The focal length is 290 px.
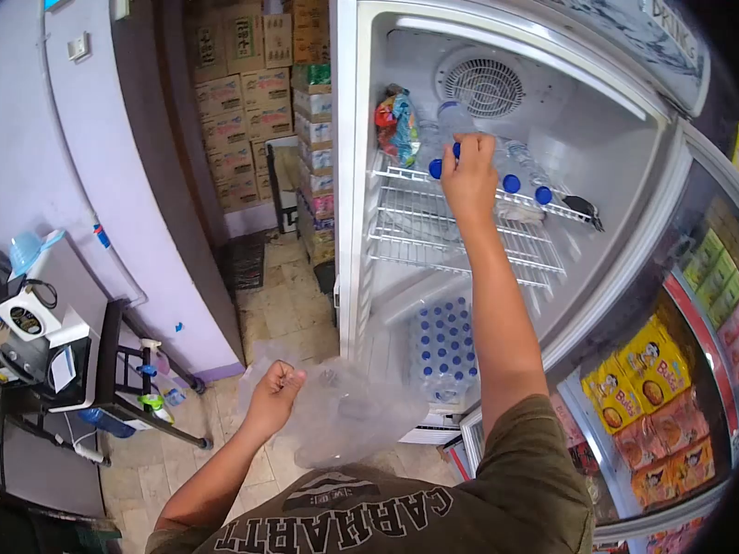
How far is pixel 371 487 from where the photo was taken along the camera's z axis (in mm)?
284

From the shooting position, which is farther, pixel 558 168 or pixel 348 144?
pixel 558 168

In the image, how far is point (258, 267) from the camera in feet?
6.661

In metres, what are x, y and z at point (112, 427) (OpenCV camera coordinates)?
(-1.387, 0.839, 0.905)

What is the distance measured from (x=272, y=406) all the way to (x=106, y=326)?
87.5 centimetres

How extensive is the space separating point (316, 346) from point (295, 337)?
0.147 metres

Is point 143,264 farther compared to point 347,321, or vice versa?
point 143,264

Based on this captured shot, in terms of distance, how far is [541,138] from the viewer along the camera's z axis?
1.678ft

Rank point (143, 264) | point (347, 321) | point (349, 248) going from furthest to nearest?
point (143, 264), point (347, 321), point (349, 248)

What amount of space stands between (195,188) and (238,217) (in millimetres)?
635

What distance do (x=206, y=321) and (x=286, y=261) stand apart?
3.592ft

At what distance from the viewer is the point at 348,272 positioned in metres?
0.533

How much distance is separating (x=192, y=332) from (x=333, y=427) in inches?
33.34

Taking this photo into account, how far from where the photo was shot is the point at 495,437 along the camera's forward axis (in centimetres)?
24.4

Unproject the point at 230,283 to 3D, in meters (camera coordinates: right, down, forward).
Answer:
(-0.931, 0.042, 1.756)

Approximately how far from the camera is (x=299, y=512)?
0.227m

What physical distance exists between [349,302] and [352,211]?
0.746 ft

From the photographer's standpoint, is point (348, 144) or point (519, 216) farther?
point (519, 216)

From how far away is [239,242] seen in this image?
2262mm

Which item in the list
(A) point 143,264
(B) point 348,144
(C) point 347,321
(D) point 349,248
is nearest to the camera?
(B) point 348,144

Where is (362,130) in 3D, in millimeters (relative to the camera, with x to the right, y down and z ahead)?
(-6, -192, 339)

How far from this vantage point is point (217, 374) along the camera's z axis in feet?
4.305

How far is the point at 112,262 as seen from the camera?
2.080 feet
